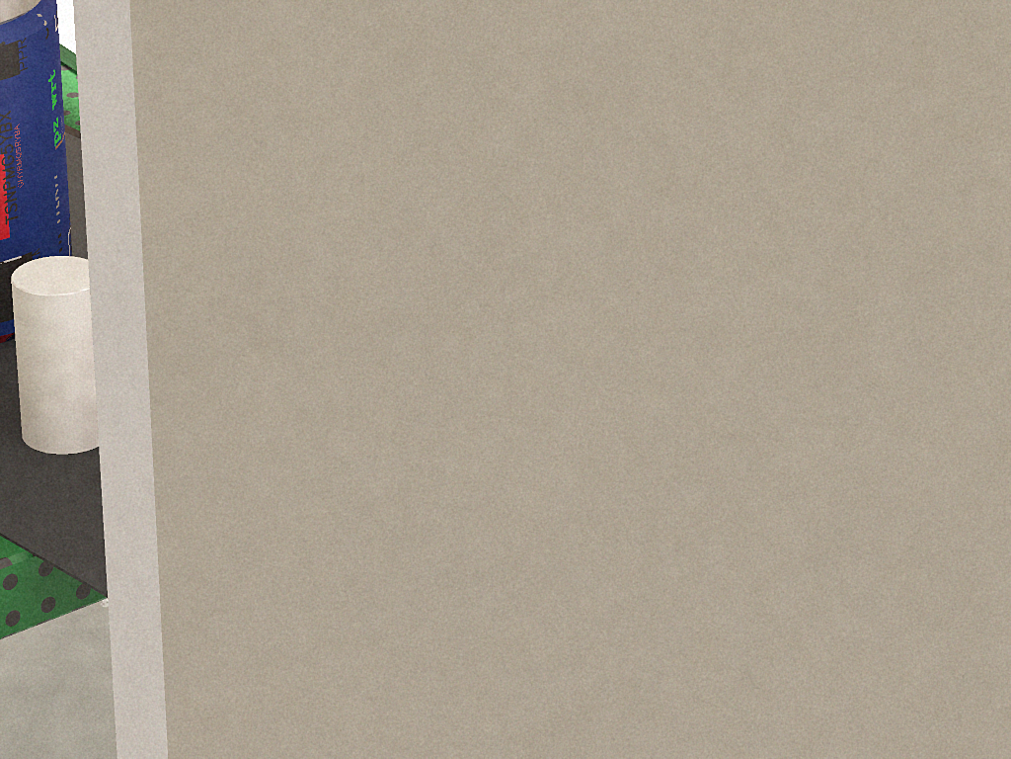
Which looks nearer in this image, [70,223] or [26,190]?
[26,190]

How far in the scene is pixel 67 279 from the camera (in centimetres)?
120.3

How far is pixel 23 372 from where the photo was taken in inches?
47.72

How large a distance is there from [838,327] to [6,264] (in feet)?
1.634

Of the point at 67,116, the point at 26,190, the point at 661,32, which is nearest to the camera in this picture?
the point at 661,32

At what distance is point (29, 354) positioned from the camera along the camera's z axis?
3.956ft

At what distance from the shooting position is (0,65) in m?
1.244

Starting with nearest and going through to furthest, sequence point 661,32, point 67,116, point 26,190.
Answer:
point 661,32 < point 26,190 < point 67,116

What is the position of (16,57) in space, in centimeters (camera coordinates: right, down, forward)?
(-16.9, -11.1, 124.7)

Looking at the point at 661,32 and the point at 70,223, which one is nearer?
the point at 661,32

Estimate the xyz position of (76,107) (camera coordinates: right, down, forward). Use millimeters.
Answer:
(-177, -112, 1491)

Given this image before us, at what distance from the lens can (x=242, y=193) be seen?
0.716m

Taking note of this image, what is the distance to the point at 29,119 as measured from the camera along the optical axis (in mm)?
1261

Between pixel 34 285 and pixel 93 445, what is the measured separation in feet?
0.200

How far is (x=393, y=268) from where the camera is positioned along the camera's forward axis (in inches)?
29.52

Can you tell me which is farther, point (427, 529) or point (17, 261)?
point (17, 261)

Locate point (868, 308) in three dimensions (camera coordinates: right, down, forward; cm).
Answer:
(8.6, -1.7, 85.3)

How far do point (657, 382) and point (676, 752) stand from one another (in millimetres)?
103

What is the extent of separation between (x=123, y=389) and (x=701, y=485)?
0.166 metres

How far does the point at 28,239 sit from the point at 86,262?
0.071 meters

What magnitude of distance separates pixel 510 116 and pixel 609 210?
0.041 m

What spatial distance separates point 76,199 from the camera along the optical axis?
138.6cm

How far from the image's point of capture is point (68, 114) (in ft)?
4.871
